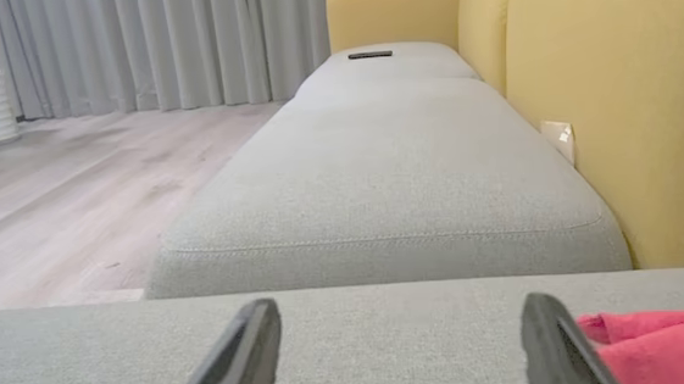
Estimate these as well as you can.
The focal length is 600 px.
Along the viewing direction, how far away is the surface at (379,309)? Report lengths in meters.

0.410 meters, roughly.

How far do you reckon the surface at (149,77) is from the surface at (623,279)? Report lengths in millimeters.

About 3912 millimeters.

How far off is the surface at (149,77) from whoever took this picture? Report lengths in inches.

It's about 157.5 inches away.

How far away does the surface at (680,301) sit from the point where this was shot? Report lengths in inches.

Its depth is about 15.1 inches.

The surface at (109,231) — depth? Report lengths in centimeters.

182.7 centimeters from the camera.

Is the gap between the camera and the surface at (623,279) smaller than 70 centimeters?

Yep

